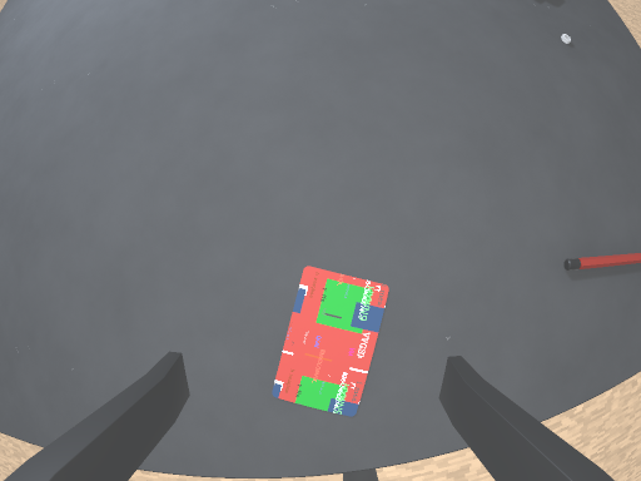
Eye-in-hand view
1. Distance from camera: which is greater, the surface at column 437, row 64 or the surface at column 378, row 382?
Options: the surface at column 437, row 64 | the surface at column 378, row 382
the surface at column 437, row 64
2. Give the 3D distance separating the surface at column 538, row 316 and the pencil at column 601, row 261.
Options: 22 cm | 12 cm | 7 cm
7 cm
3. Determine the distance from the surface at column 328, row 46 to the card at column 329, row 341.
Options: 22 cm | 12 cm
22 cm
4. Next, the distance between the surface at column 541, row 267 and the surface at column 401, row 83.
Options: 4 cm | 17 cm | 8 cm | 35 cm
17 cm
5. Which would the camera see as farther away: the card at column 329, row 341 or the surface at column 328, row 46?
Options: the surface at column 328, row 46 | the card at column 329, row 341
the surface at column 328, row 46
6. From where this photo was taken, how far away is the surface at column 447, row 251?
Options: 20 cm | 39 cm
20 cm
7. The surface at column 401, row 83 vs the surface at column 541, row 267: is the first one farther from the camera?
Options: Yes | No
Yes
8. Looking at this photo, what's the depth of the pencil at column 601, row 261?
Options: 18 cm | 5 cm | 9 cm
18 cm
